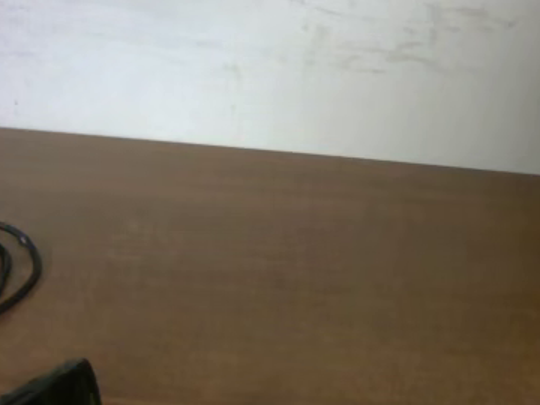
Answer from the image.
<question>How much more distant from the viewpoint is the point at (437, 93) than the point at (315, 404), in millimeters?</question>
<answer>281 millimeters</answer>
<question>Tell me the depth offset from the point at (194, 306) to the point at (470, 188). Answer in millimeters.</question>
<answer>197 millimeters</answer>
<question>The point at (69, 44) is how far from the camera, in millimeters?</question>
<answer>598 millimeters</answer>
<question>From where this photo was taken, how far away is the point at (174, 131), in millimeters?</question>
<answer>638 millimeters</answer>
